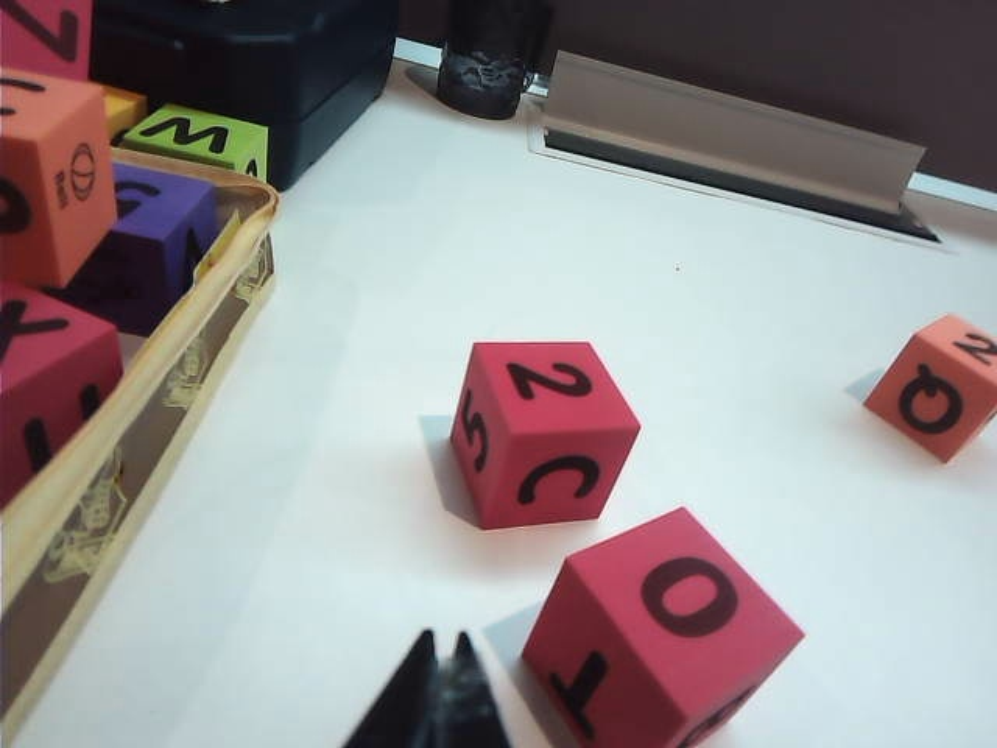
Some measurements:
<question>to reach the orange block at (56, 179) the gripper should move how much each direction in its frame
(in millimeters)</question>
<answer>132 mm left, 26 mm up and 153 mm forward</answer>
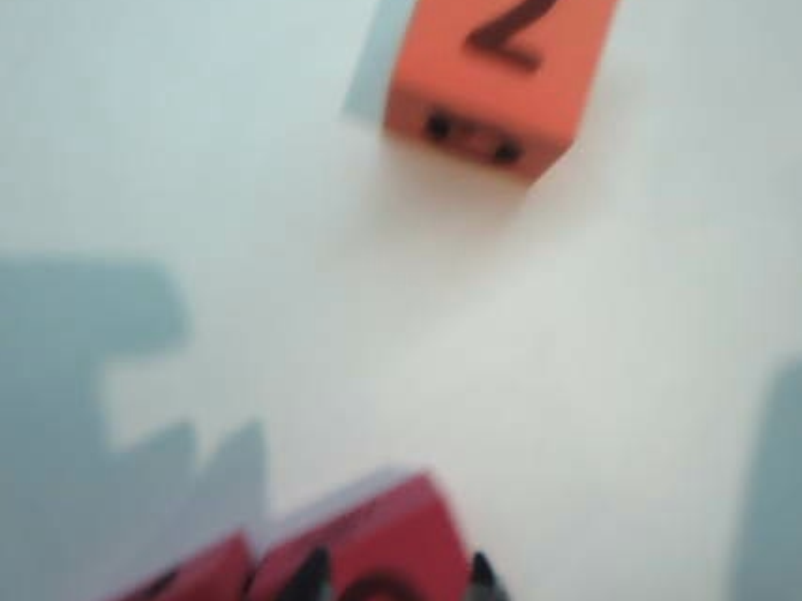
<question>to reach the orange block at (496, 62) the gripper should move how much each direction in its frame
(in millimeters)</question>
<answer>12 mm right, 13 mm up and 152 mm forward</answer>
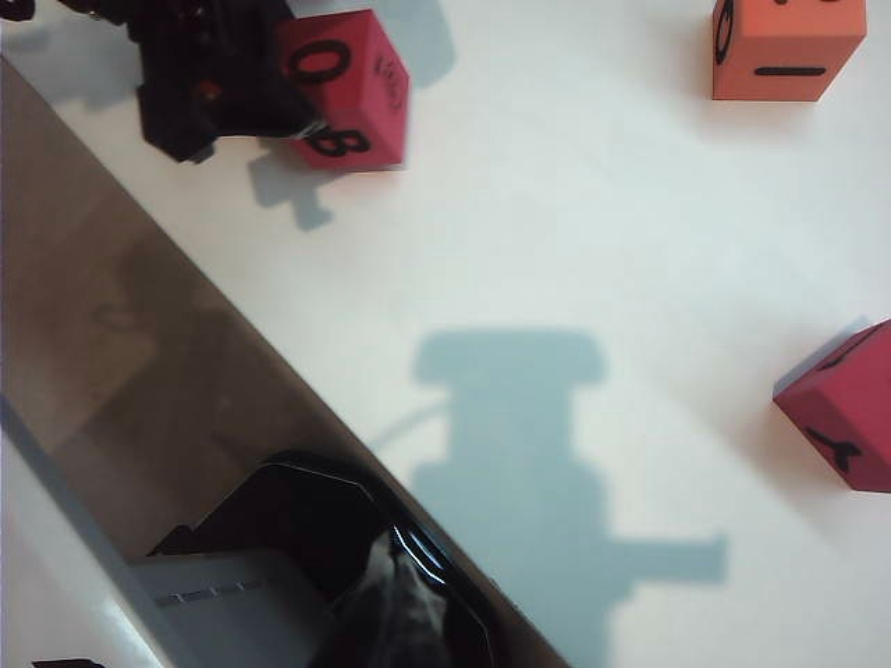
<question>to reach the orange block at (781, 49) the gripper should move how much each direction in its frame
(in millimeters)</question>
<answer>148 mm right, 42 mm up and 243 mm forward</answer>
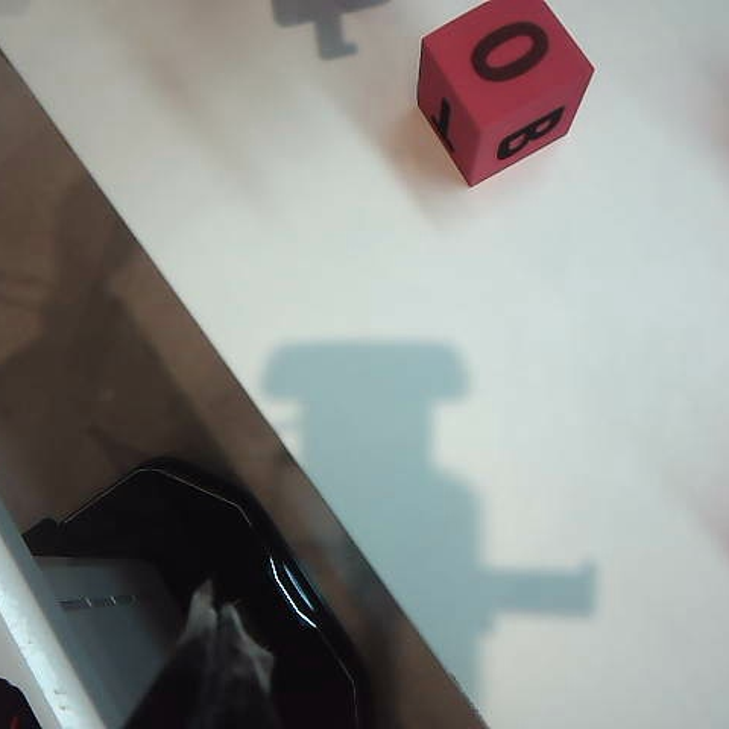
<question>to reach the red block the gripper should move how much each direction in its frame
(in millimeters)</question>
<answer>93 mm right, 34 mm up and 238 mm forward</answer>
